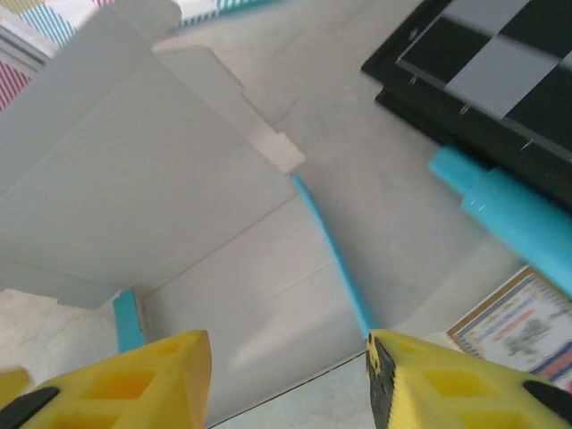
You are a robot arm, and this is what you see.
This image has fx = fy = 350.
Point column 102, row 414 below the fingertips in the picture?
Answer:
Yes.
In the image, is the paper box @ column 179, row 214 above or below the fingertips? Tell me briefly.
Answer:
The paper box @ column 179, row 214 appears above the fingertips in the image.
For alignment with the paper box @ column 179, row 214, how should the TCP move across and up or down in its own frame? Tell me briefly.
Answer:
You'd move 81 mm left and 46 mm down.
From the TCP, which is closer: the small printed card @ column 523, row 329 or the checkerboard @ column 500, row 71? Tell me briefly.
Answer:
The small printed card — that one's closer.
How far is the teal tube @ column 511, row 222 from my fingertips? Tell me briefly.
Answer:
Around 159 mm, I'd say.
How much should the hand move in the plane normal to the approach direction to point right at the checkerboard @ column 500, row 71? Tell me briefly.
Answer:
It's 124 mm right and 58 mm up.
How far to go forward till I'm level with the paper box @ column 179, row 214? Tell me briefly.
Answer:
Approx. 173 mm.
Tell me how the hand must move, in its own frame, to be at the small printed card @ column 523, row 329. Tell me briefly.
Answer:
Shift 123 mm right, 60 mm down and 69 mm forward.
